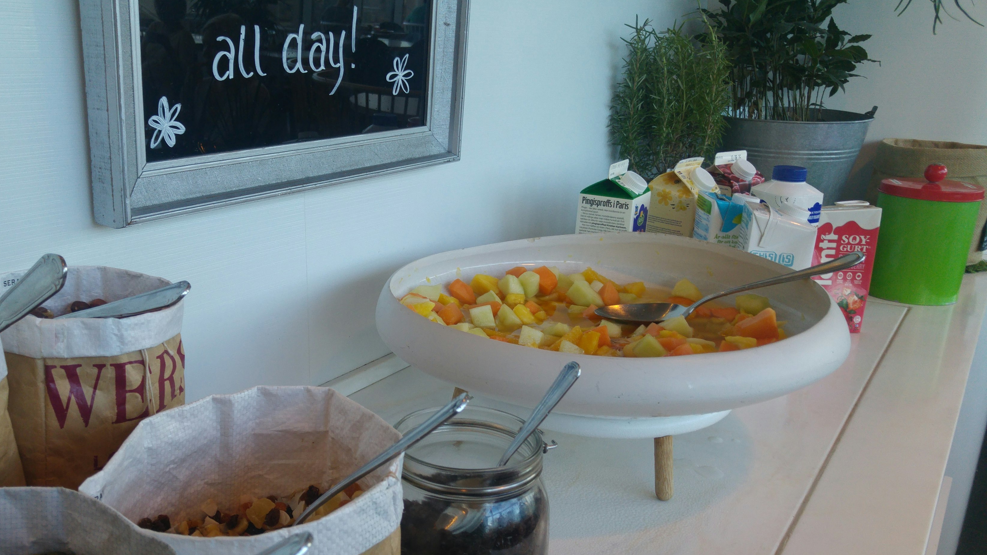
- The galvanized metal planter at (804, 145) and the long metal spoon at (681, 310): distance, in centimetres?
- 57.8 cm.
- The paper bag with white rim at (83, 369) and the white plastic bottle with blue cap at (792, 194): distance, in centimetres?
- 88.7 cm.
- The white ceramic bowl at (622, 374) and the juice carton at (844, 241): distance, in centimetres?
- 63.4 cm.
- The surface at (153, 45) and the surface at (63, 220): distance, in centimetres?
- 15.7 cm.
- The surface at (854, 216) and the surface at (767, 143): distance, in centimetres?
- 24.4 cm.
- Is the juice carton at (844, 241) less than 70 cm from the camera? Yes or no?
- No.
